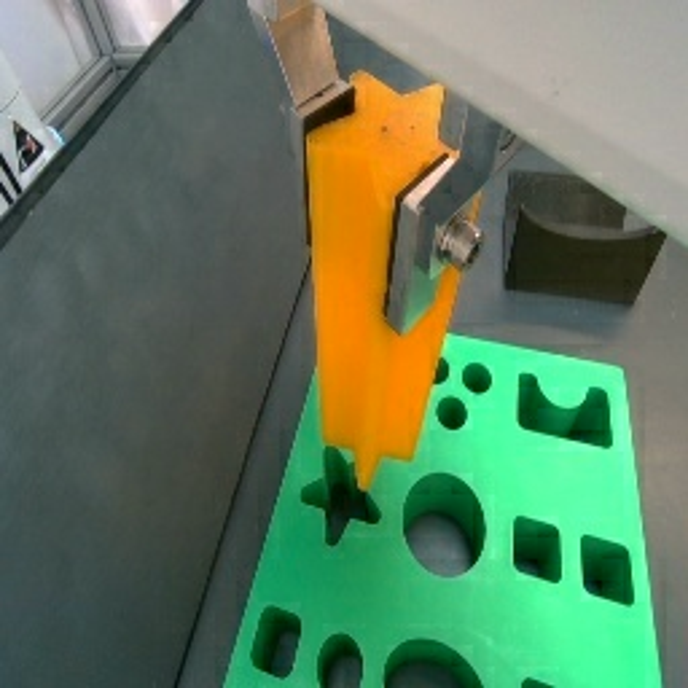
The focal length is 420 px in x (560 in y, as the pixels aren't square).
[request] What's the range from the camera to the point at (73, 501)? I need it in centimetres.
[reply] Somewhere near 27.0 centimetres.
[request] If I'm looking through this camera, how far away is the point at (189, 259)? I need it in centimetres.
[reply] Looks like 36.9 centimetres.
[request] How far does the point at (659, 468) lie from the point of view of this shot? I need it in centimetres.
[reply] Approximately 32.3 centimetres.
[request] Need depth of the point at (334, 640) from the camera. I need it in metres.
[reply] The camera is 0.255 metres from the point at (334, 640).
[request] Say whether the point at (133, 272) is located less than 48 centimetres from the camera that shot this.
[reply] yes
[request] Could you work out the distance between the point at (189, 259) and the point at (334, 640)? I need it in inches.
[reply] Around 10.1 inches.
